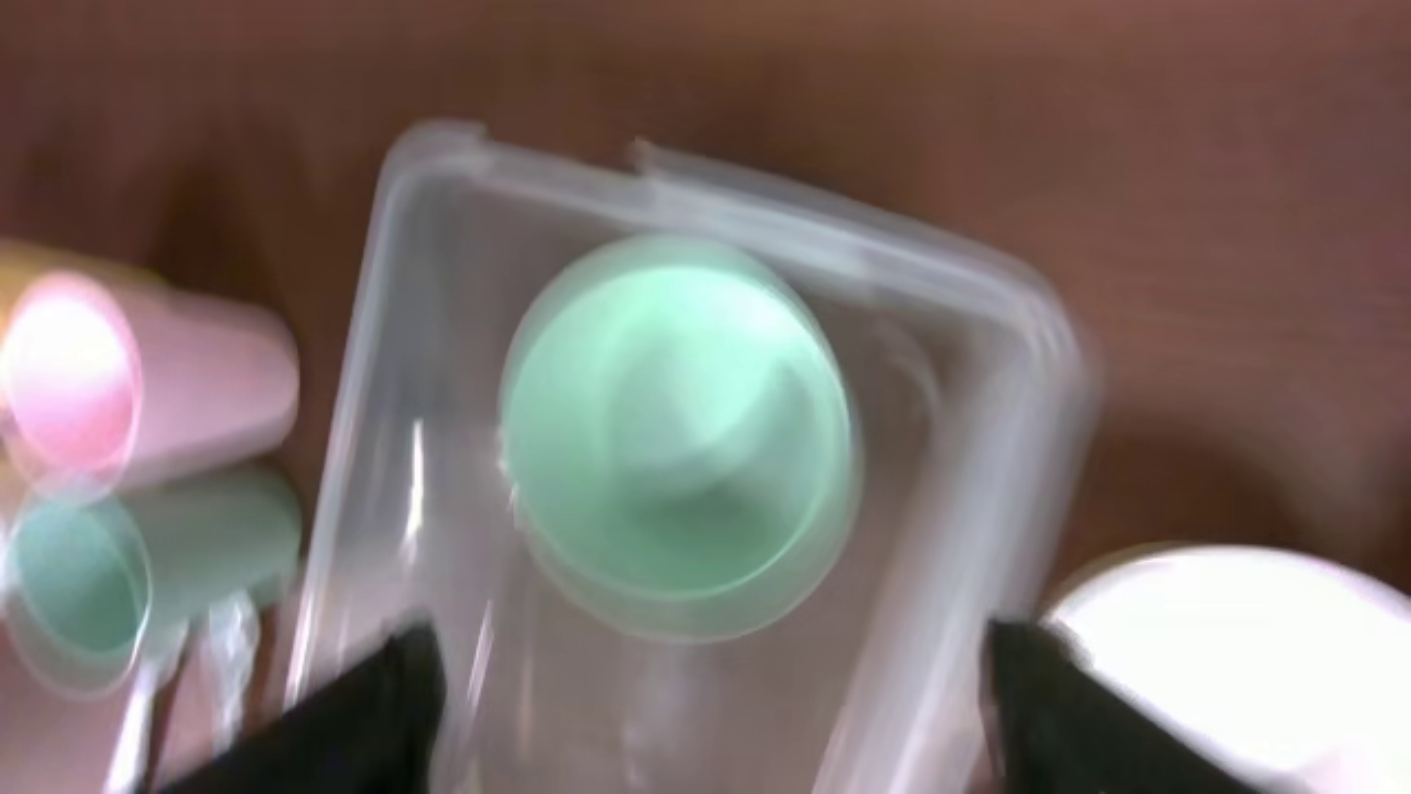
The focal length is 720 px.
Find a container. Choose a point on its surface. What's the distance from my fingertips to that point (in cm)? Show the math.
Where the fingertips would meet: at (697, 657), depth ~ 9.5 cm
Container: at (825, 704), depth ~ 26.6 cm
Forward = object depth - fingertip depth = 26.6 - 9.5 = 17.1 cm
Right of the fingertips ~ 4.7 cm
Down from the fingertips ~ 8.1 cm
Straight-line distance = sqrt(forward**2 + right**2 + down**2) = sqrt(17.1**2 + 4.7**2 + 8.1**2) = 19.5 cm
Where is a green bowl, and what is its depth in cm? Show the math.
Location: (684, 455)
Edge pixels: (631, 238), (725, 635)
Apparent size = sqrt((725 - 631)**2 + (635 - 238)**2) = 408 px
True size ~ 15.8 cm
Distance = focal length * true size / apparent size = 720 * 15.8 / 408 = 27.9 cm
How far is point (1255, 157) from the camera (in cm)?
21.3
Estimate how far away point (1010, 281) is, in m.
0.236
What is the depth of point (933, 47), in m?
0.239
